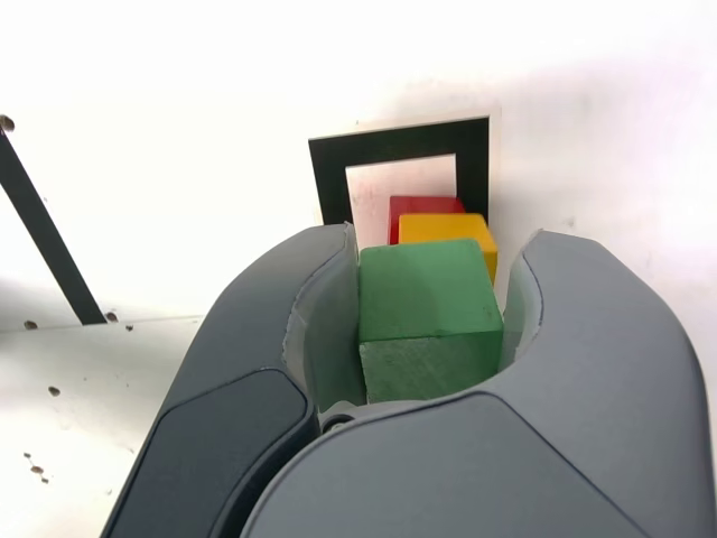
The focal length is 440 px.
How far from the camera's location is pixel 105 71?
0.746 ft

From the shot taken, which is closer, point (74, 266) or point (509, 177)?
point (509, 177)

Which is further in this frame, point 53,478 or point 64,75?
point 53,478

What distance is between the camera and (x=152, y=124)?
240mm

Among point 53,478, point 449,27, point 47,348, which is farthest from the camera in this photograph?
point 53,478

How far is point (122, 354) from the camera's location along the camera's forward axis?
1.071 ft

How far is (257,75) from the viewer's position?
0.737 feet

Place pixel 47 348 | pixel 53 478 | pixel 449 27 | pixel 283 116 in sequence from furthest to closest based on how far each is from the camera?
pixel 53 478 → pixel 47 348 → pixel 283 116 → pixel 449 27

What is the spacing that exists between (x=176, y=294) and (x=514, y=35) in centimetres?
25.2

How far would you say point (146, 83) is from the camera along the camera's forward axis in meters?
0.229

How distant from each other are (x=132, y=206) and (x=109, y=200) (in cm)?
1.4

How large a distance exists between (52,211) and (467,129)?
254mm

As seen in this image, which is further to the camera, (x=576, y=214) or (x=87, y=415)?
(x=87, y=415)

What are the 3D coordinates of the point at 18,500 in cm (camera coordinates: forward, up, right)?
(43.4, -23.0, -33.6)

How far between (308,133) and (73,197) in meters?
0.152

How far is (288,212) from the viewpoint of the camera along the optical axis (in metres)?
0.262

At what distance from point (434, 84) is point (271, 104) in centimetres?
8.5

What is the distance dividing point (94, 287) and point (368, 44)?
23.7 centimetres

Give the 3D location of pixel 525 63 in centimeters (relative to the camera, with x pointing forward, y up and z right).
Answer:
(21.5, 10.2, 8.5)

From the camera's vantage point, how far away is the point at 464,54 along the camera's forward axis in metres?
0.215

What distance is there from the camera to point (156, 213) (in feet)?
0.874

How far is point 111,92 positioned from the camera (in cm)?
23.2

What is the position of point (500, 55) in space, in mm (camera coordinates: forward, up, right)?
(214, 106, 72)
